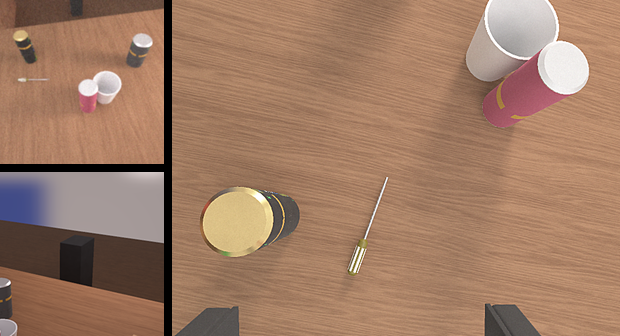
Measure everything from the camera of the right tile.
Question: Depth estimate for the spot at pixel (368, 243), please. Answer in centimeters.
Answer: 37.5 cm

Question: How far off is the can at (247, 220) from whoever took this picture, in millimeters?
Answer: 234 mm

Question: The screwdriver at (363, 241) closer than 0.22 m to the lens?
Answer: no

